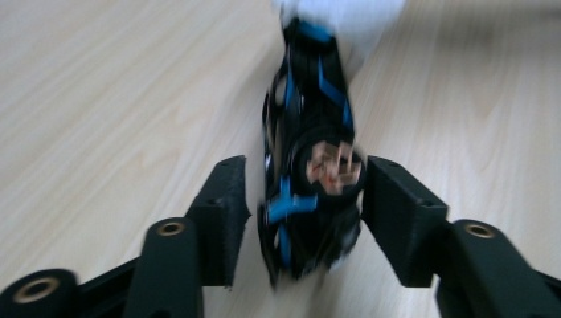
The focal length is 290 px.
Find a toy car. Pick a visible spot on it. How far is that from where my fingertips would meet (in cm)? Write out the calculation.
Where the fingertips would meet: at (305, 178), depth ≈ 11.4 cm
Toy car: at (308, 215), depth ≈ 8.9 cm
Ahead = object depth - fingertip depth = 8.9 - 11.4 = -2.5 cm
Right of the fingertips ≈ -0.1 cm
Down from the fingertips ≈ 1.0 cm
Distance = √(ahead² + right² + down²) = √((-2.5)² + (-0.1)² + 1.0²) = 2.7 cm
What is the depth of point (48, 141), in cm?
18.8
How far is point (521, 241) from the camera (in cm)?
13.7
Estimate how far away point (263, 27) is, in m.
0.243
